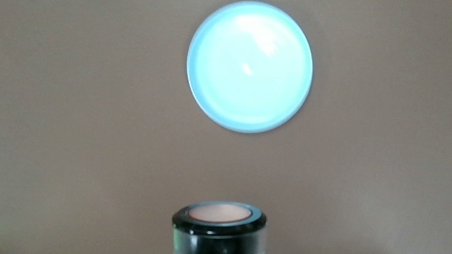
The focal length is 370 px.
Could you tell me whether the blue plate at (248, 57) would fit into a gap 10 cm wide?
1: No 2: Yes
1: No
